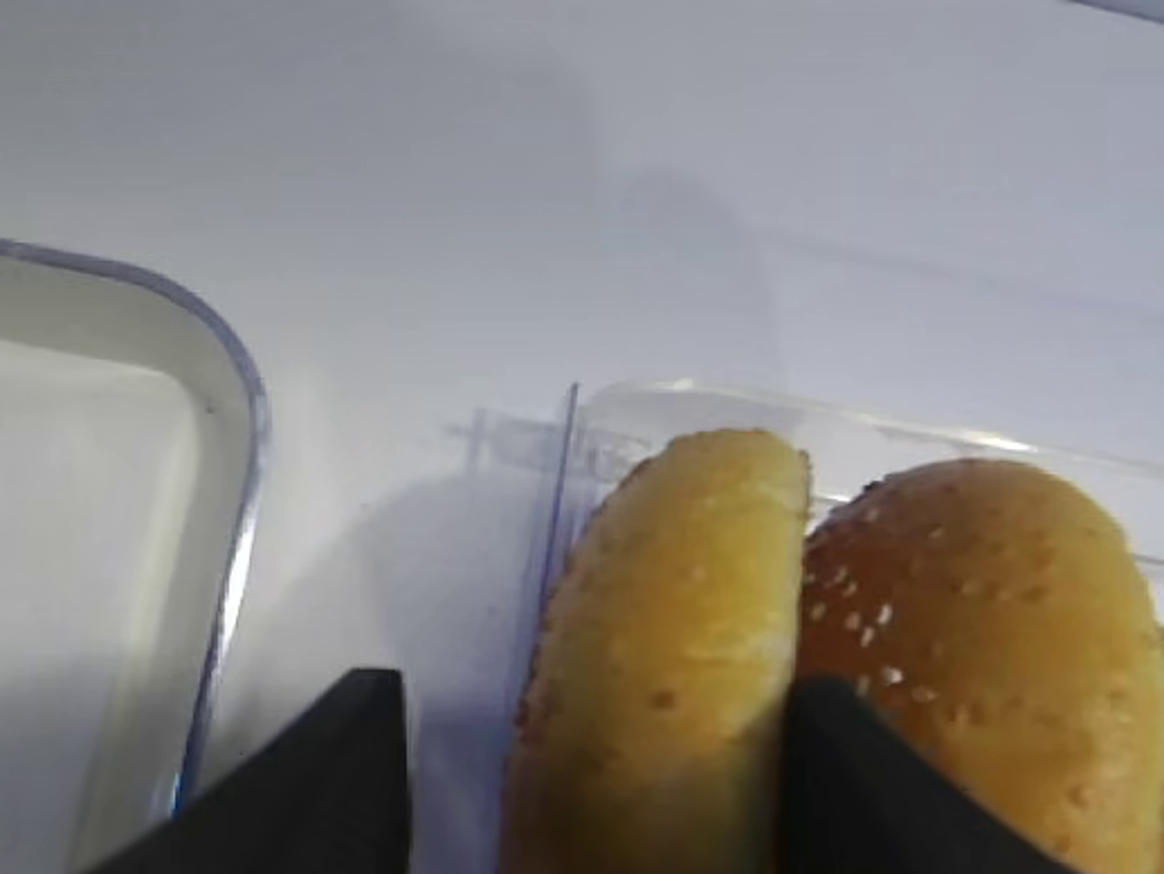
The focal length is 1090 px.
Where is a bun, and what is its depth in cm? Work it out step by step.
Pixel: (643, 751)
Edges: (516, 735), (775, 771)
Apparent size = sqrt((775 - 516)**2 + (771 - 735)**2) = 261 px
Actual size ~ 2.9 cm
Distance = focal length * actual size / apparent size = 1090 * 2.9 / 261 = 12.1 cm
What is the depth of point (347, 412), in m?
0.21
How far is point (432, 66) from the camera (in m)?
0.23
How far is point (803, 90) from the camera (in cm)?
24.5
